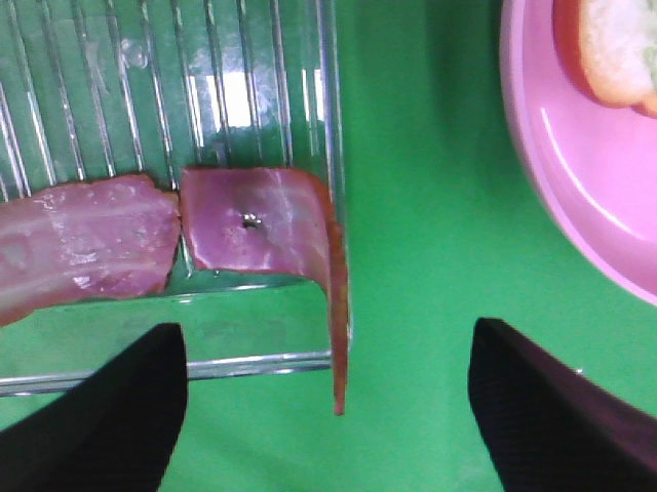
the surface at x=458, y=457 depth estimate (m)	0.24
the surface at x=632, y=424 range from camera (m)	0.08
distance from camera to the surface at x=525, y=110 (m)	0.16
